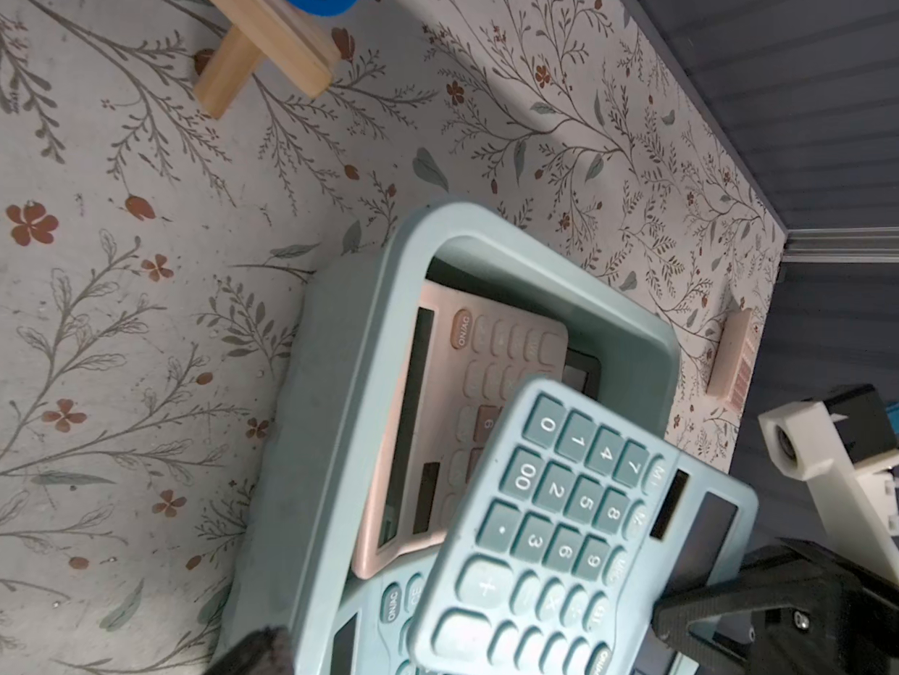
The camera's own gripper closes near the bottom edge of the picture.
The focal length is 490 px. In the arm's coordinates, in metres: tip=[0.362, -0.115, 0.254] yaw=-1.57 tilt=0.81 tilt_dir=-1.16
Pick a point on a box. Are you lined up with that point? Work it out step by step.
Box: at (337, 426)
Going straight down, the gripper lands at: (207, 421)
Offset right in the image ≈ 0.012 m
Offset up in the image ≈ 0.021 m
Image right, in the arm's axes = (cos(yaw), sin(yaw)) = (cos(-1.57), sin(-1.57)) = (0.001, -1.000)
Image up, in the arm's axes = (-sin(yaw), cos(yaw)) = (1.000, 0.001)
Move = offset right × image right + offset up × image up = 0.012 × (0.001, -1.000) + 0.021 × (1.000, 0.001) = (0.021, -0.012) m
New position = tip + move = (0.362, -0.115) + (0.021, -0.012) = (0.383, -0.127) m
Length of the move = √(0.021² + (-0.012)²) = 0.024 m
Lined up (within 0.02 m)? 0.024 ≥ 0.02, so no
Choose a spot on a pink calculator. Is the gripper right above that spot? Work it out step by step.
Pink calculator: at (466, 395)
Going straight down, the gripper lands at: (207, 421)
Offset right in the image ≈ 0.087 m
Offset up in the image ≈ 0.018 m
Image right, in the arm's axes = (cos(yaw), sin(yaw)) = (cos(-1.57), sin(-1.57)) = (0.001, -1.000)
Image up, in the arm's axes = (-sin(yaw), cos(yaw)) = (1.000, 0.001)
Move = offset right × image right + offset up × image up = 0.087 × (0.001, -1.000) + 0.018 × (1.000, 0.001) = (0.018, -0.087) m
New position = tip + move = (0.362, -0.115) + (0.018, -0.087) = (0.380, -0.202) m
Length of the move = √(0.018² + (-0.087)²) = 0.089 m
Lined up (within 0.02 m)? 0.089 ≥ 0.02, so no
